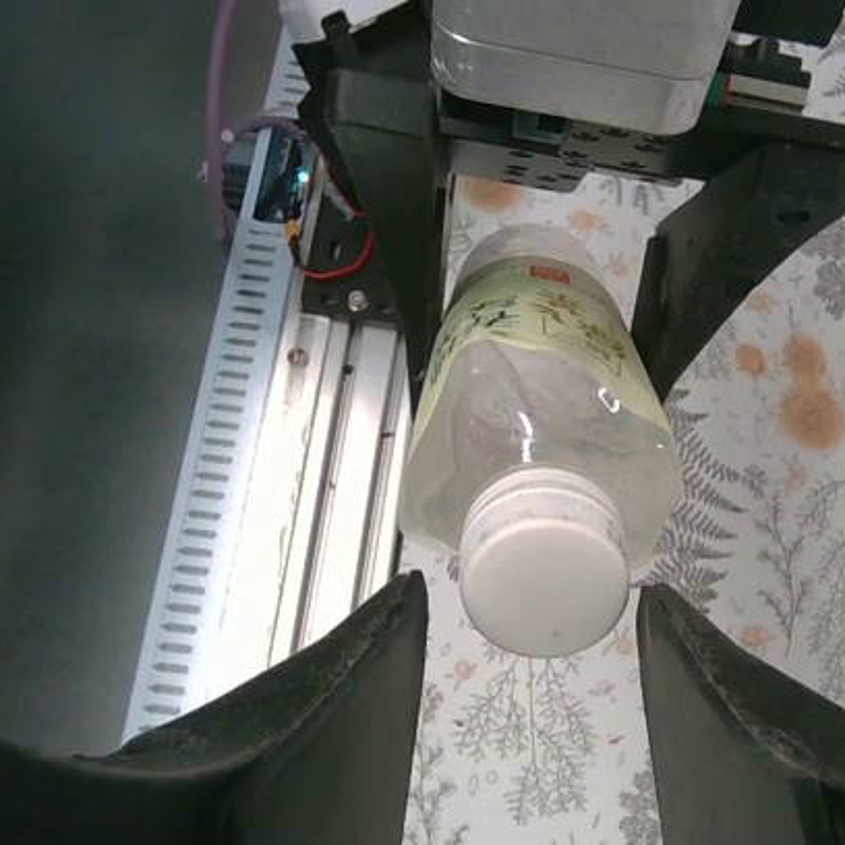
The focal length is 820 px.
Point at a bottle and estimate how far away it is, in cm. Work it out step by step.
Pixel: (506, 377)
Edges: (419, 414), (679, 475)
Size in pixels = √((679 - 419)² + (475 - 414)²) = 267 px
Actual size ≈ 5.8 cm
Depth = focal length × actual size / size in pixels = 820 × 5.8 / 267 = 17.8 cm
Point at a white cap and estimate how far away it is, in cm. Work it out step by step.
Pixel: (543, 560)
Edges: (544, 469), (544, 657)
Size in pixels = 657 - 469 = 188 px
Actual size ≈ 3.4 cm
Depth = focal length × actual size / size in pixels = 820 × 3.4 / 188 = 14.8 cm
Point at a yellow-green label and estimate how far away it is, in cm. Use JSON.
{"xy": [520, 301], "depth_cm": 20.3}
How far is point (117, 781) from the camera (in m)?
0.04
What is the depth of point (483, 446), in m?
0.17
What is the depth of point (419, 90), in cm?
16.3
